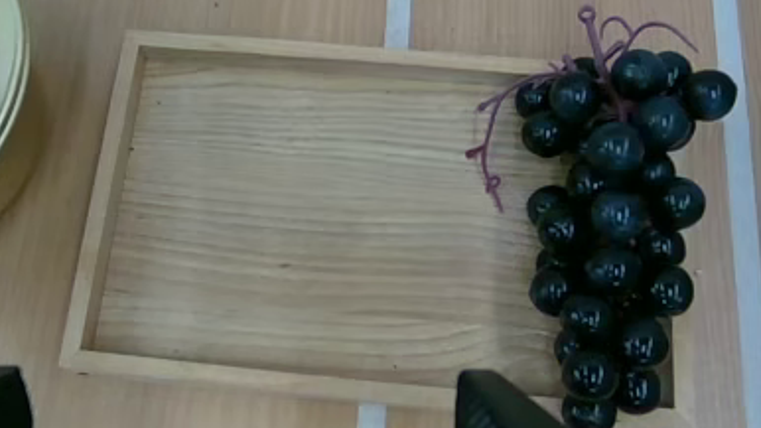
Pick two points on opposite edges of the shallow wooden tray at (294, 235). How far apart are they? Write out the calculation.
Real span ≈ 15.8 cm
Edge pixels: (309, 394), (336, 46)
Span in the image = √((336 − 309)² + (394 − 46)²) = 349 px
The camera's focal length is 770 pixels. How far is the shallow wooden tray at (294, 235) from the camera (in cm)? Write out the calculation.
Distance from the camera = focal length × real span / span in the image = 770 × 15.8 / 349 = 34.9 cm
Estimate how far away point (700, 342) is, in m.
0.334
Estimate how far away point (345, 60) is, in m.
0.358
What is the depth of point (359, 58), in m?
0.358
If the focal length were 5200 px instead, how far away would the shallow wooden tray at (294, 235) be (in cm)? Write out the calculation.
Distance from the camera = focal length × real span / span in the image = 5200 × 15.8 / 349 = 235.4 cm
